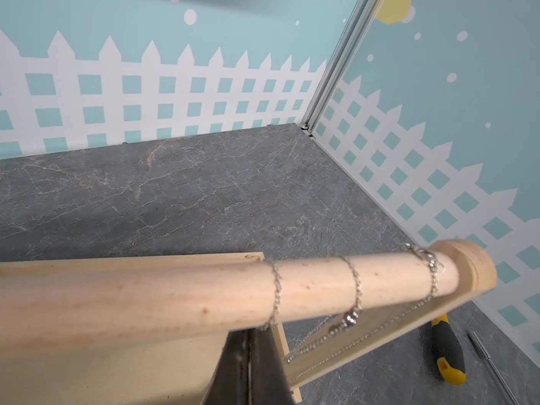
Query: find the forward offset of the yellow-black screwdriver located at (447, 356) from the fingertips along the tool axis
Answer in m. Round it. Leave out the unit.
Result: 0.14
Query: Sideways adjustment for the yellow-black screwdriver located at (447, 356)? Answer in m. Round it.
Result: right: 0.27
